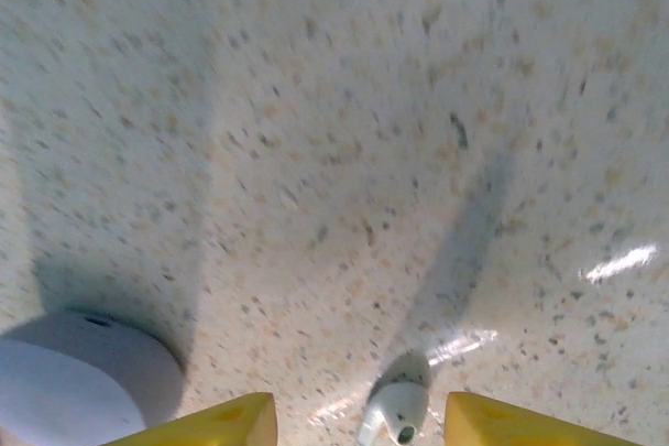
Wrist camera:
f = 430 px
<question>State which side of the image the lilac case at x=77, y=388 should be moved toward to align with the gripper.</question>
<answer>right</answer>
<question>Would driving the gripper straight ahead miss the loose white earbud at x=396, y=410 by a margin greater than 10 mm? (yes/no)</question>
<answer>yes</answer>
<question>Can you tell me whether moving the gripper 30 mm forward would leave its fingertips short of the loose white earbud at x=396, y=410? (yes/no)</question>
<answer>no</answer>
